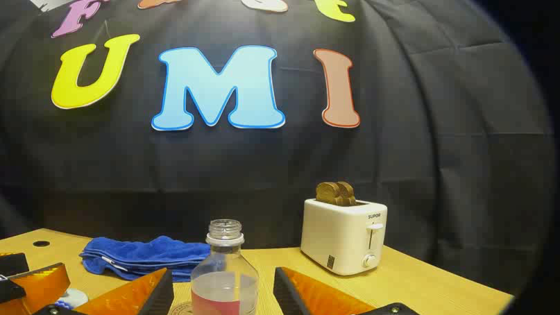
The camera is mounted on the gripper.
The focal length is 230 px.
**Which has more distance from the camera: the white toaster at x=344, y=233 or point x=356, y=155?**
point x=356, y=155

**Which has more distance from the camera: point x=355, y=96 or point x=153, y=194?**
point x=355, y=96

**Which has more distance from the camera: point x=273, y=130 or point x=373, y=86?**
point x=373, y=86

